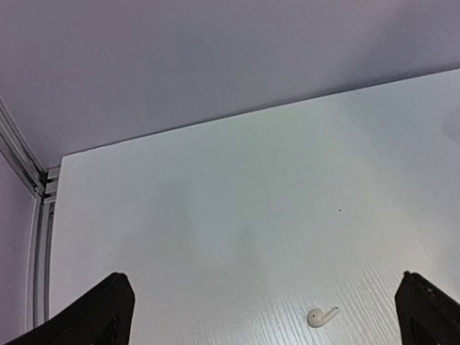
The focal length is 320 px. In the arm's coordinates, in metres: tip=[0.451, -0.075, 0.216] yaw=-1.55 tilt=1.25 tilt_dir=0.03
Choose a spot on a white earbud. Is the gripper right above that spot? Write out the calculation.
White earbud: pixel (319, 319)
Where the gripper would land: below the picture
Error right in the picture ≈ 0.050 m
Error up in the picture ≈ 0.042 m
Picture right, in the arm's axes = (cos(yaw), sin(yaw)) = (cos(-1.55), sin(-1.55)) = (0.021, -1.000)
Picture up, in the arm's axes = (-sin(yaw), cos(yaw)) = (1.000, 0.021)
Move = error right · picture right + error up · picture up = 0.050 · (0.021, -1.000) + 0.042 · (1.000, 0.021) = (0.043, -0.049) m
New position = tip + move = (0.451, -0.075) + (0.043, -0.049) = (0.494, -0.124) m
Length of the move = √(0.043² + (-0.049)²) = 0.065 m
Lined up (within 0.02 m)? 0.065 ≥ 0.02, so no
